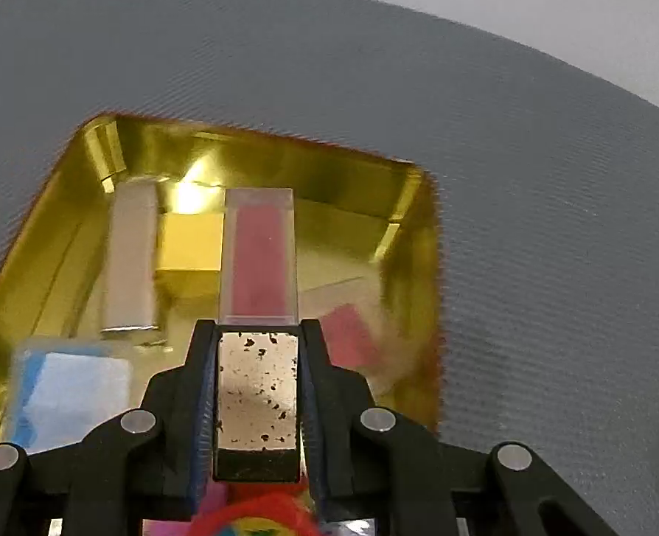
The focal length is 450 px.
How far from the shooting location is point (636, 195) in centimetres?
33.0

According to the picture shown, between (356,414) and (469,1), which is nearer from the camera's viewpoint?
(356,414)

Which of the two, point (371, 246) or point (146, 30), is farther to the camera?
point (146, 30)

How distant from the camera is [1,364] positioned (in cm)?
16.9

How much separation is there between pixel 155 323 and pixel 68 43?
1.066 feet

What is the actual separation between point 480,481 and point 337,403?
0.114 ft

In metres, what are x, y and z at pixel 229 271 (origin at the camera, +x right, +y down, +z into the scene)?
(-0.029, 0.001, 0.131)

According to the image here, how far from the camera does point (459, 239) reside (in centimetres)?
28.4

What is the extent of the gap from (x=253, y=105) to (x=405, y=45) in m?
0.167

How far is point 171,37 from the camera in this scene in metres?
0.360

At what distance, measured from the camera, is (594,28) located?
40.7 centimetres

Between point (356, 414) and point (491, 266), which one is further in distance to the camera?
point (491, 266)

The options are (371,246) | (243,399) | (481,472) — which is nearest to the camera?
(481,472)

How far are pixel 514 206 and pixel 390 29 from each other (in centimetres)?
21.9

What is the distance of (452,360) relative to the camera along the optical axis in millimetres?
240

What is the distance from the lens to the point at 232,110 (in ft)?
1.040

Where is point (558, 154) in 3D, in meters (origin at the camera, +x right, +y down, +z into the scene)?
(0.193, -0.087, 0.339)

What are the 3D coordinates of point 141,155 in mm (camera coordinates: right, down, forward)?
(-108, -64, 243)

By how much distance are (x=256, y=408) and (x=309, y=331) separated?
0.080 feet

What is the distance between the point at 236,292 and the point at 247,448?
4.4 centimetres

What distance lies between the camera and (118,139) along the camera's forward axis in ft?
0.750

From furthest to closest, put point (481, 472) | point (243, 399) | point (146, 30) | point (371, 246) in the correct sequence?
point (146, 30)
point (371, 246)
point (243, 399)
point (481, 472)

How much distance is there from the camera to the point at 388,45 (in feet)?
1.262
